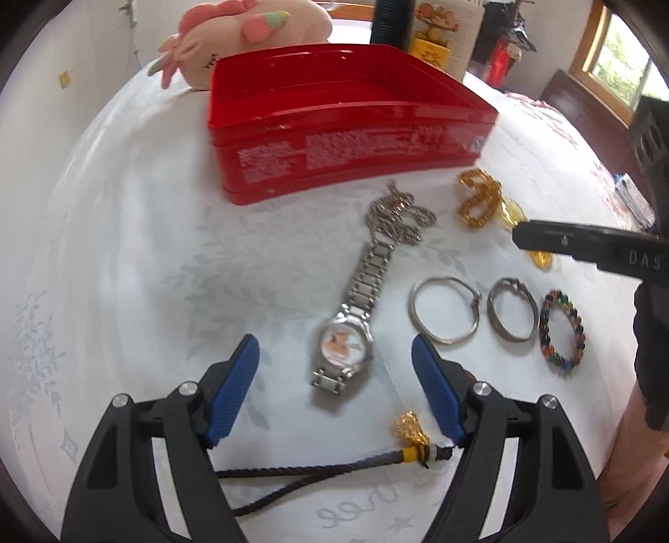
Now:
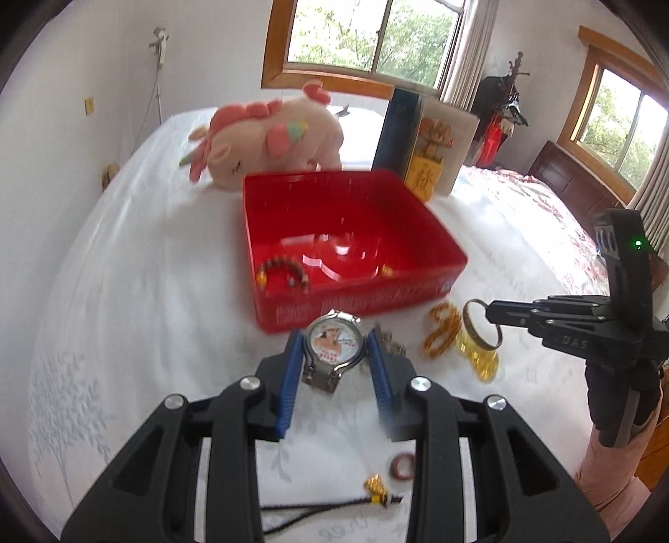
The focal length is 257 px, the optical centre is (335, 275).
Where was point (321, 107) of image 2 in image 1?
[305, 1]
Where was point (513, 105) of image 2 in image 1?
[519, 30]
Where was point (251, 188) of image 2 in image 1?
[224, 69]
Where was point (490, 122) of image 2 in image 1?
[496, 46]
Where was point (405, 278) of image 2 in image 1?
[423, 112]
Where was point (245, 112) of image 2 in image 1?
[217, 10]
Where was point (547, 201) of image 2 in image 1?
[562, 127]
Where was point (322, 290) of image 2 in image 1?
[303, 114]
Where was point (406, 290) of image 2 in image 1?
[426, 135]
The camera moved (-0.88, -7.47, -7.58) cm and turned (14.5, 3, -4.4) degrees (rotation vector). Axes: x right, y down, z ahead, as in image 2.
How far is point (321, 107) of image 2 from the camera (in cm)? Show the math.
In image 1: (305, 1)
Lens distortion: too large to triangulate
Depth by eye ≈ 41.8 cm
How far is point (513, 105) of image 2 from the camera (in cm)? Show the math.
In image 1: (519, 30)
Lens distortion: too large to triangulate
Depth by eye ≈ 150.3 cm
